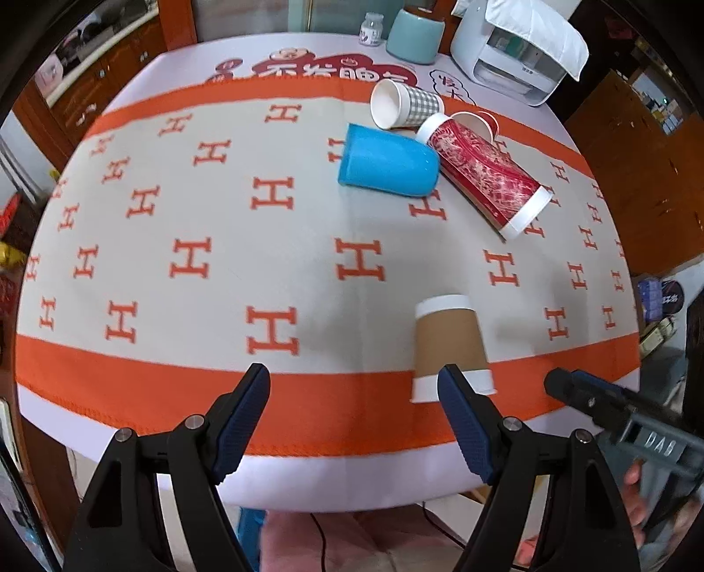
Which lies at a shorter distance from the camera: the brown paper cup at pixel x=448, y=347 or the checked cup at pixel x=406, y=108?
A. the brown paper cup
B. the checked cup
A
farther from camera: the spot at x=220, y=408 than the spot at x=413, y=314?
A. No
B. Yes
A
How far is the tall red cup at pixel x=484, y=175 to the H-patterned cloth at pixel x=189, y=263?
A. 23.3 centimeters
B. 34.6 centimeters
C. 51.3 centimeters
B
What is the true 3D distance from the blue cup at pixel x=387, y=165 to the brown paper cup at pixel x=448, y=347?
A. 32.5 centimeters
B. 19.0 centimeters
B
